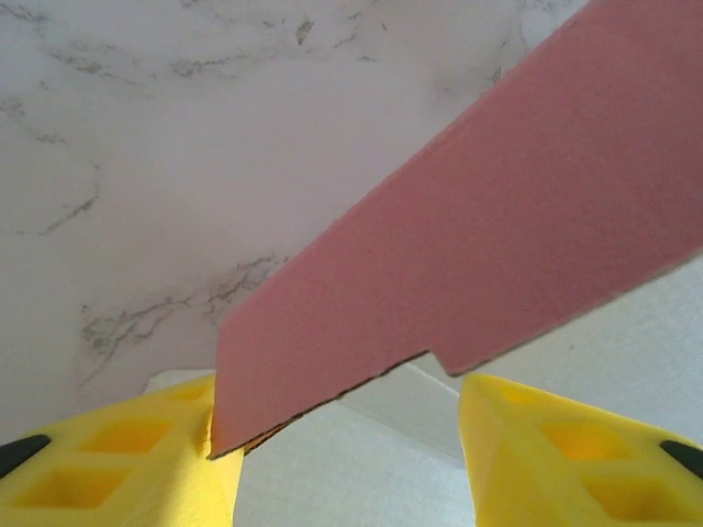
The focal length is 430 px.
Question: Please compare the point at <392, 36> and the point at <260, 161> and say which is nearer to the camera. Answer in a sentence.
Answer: The point at <260, 161> is the nearer one.

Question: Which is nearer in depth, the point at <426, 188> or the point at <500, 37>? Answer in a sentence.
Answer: I'd say the point at <426, 188>.

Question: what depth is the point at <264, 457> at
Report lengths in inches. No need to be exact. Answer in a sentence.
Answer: Its depth is about 6 inches.

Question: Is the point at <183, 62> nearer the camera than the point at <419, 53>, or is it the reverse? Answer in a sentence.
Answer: That's the point at <183, 62>.

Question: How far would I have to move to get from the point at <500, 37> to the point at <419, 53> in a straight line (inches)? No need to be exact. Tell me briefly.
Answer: About 3 inches, straight-line.

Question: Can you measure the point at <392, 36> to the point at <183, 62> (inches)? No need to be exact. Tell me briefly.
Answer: Looks like 4 inches.

